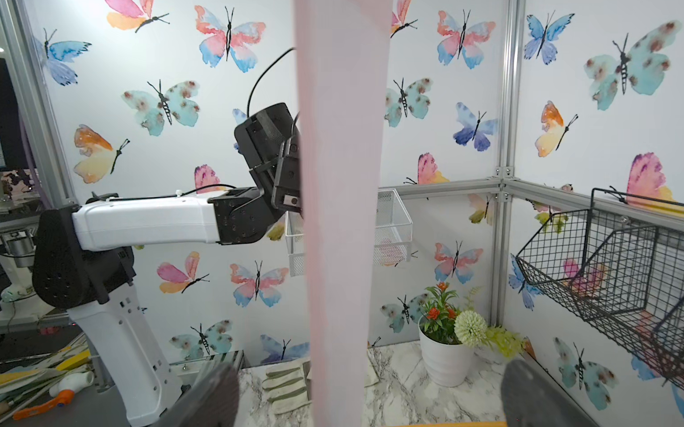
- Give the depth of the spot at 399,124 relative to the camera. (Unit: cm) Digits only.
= 74.3
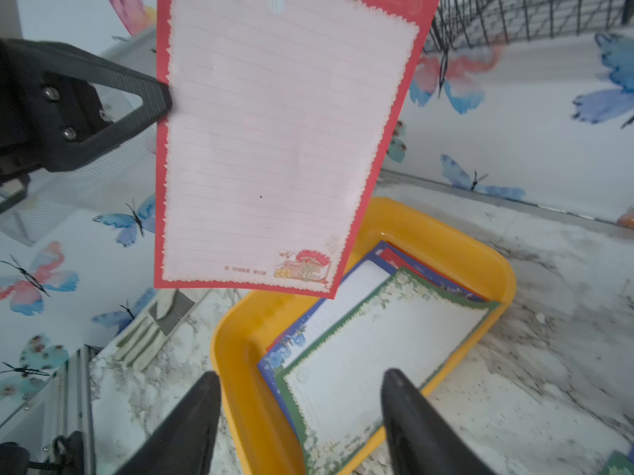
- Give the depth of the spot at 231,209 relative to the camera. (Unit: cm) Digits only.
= 19.7
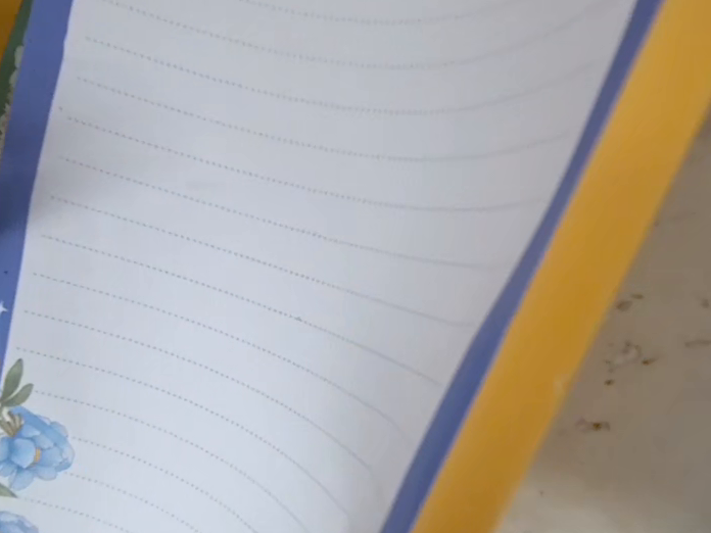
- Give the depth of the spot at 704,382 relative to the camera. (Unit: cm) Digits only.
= 13.5
